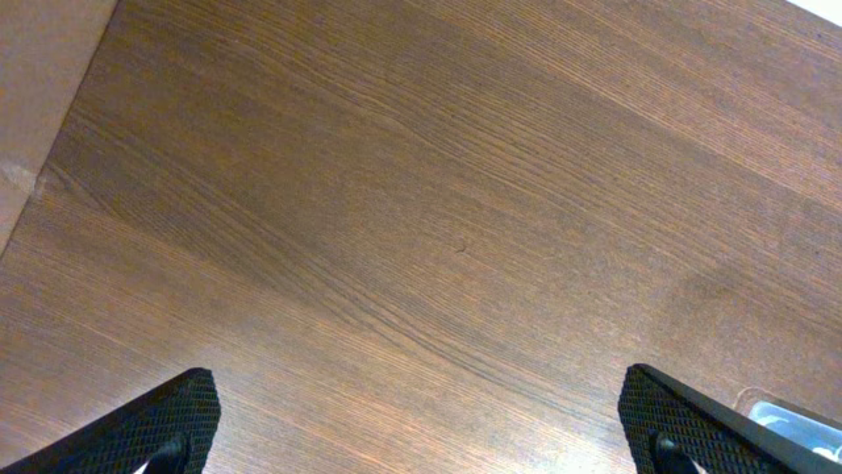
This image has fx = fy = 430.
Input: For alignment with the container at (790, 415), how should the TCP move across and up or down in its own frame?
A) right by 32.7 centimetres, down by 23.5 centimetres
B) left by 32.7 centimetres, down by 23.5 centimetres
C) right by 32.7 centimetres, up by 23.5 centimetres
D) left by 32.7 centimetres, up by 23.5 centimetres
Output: A
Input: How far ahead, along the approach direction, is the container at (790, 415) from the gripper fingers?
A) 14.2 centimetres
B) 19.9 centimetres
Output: B
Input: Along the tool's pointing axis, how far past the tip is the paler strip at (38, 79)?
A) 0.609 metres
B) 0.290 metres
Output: B
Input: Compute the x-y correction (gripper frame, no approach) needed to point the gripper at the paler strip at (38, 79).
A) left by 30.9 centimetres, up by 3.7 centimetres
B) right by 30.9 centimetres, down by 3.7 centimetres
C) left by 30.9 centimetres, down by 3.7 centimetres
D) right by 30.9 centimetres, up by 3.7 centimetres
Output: A
